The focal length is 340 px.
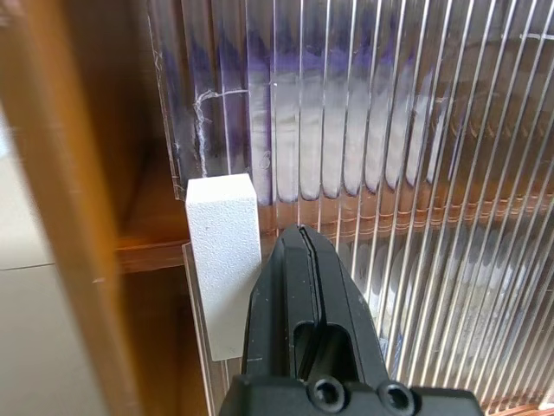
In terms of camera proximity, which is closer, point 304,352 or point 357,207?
point 304,352

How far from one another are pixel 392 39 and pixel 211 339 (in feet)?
0.417

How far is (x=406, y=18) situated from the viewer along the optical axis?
0.424 ft

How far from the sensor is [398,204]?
0.164 metres

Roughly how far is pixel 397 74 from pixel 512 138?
6.9cm

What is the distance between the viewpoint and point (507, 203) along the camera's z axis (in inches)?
7.32

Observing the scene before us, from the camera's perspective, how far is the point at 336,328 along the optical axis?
69 millimetres

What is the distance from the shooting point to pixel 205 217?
92 mm

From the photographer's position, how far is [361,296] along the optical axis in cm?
7.7

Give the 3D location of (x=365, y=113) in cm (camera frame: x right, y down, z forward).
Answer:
(3.8, -4.1, 14.4)

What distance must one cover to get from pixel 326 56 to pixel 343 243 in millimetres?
85

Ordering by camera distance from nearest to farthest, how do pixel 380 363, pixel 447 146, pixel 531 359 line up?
pixel 380 363 < pixel 447 146 < pixel 531 359

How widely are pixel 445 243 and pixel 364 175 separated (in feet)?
0.205

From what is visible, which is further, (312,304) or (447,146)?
(447,146)

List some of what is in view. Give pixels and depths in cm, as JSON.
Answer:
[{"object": "white handle", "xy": [222, 261], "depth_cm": 9.6}]

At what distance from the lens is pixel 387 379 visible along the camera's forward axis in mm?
64

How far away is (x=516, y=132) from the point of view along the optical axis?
0.520ft

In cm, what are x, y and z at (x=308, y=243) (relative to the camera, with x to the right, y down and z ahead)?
(0.9, 0.9, 9.3)
